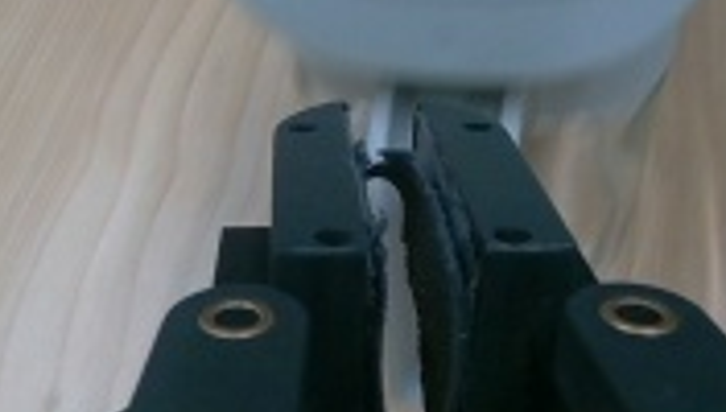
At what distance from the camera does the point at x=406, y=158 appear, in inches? 4.5 inches
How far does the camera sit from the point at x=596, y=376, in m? 0.073 metres
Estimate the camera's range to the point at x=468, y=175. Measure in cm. 9.7 centimetres
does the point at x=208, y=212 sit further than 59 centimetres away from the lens no
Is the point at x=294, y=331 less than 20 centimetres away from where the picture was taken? yes
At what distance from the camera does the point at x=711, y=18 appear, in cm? 26.5 centimetres
